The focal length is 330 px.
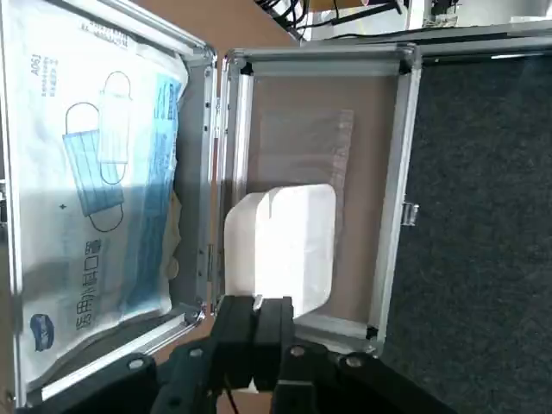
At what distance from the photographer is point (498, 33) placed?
559 millimetres

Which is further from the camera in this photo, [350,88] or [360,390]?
[350,88]

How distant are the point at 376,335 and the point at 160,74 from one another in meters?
0.273

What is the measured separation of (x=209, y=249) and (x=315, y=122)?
15.1 centimetres

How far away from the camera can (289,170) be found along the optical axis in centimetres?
30.6

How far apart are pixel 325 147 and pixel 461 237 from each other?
519 mm

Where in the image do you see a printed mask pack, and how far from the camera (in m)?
(96, 198), 0.231 m

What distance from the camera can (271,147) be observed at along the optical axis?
0.313 metres

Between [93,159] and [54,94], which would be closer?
[54,94]

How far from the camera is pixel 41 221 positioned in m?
0.205

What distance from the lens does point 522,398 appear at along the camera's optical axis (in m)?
0.642

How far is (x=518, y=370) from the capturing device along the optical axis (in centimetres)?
64.2

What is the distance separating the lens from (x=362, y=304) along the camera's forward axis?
0.976 feet

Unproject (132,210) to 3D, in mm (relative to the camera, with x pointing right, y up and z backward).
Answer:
(-114, 0, -260)

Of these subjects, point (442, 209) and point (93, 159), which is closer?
point (93, 159)

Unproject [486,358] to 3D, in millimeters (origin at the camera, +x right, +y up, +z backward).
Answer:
(418, -297, -664)

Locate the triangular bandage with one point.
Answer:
(285, 242)

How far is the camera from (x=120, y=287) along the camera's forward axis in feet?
0.890

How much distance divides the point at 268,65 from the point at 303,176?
4.15 inches
